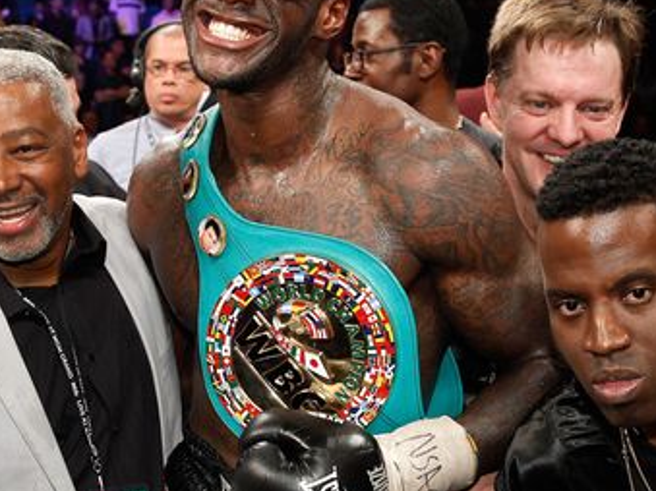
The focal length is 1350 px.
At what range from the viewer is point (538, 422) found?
2131mm

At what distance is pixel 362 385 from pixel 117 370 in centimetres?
40

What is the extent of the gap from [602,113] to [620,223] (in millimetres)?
729

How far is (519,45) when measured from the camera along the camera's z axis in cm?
262

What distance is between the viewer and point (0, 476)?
2.00 meters

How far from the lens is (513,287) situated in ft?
7.13

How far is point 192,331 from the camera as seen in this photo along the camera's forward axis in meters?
2.37

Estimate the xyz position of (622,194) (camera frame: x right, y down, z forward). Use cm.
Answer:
(41, -7, 192)

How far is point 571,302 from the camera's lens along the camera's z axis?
1953 mm

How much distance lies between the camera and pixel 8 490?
2.01 meters

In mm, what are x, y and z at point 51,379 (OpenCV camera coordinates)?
(-440, 214, 2127)

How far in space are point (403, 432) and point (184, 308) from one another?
46 cm

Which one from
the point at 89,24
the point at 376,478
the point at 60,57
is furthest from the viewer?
the point at 89,24

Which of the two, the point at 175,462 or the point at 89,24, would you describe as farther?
the point at 89,24

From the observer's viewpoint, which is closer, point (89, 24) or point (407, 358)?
point (407, 358)

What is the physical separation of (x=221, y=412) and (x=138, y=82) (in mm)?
3788

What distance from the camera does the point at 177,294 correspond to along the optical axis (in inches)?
92.0

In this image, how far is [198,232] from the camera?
2.28 metres

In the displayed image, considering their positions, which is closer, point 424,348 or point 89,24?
point 424,348

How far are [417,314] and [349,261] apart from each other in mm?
160

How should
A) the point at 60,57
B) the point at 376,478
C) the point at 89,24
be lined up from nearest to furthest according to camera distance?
the point at 376,478, the point at 60,57, the point at 89,24

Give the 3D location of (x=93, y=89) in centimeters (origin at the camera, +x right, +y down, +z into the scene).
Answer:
(-201, -134, 1145)

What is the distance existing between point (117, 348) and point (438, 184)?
59 cm
